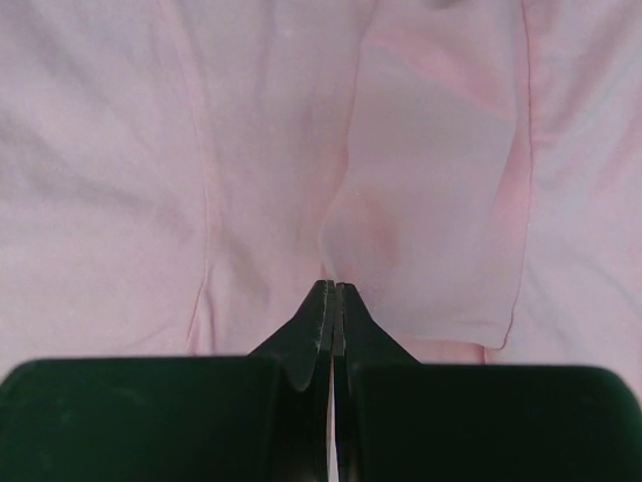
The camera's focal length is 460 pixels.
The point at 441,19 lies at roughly 21 centimeters from the camera.
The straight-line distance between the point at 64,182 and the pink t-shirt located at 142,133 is 4 centimeters.
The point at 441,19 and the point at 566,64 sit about 8 centimeters from each other.
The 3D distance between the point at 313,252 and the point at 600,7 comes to 20 centimeters.
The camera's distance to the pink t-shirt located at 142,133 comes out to 22 centimeters.
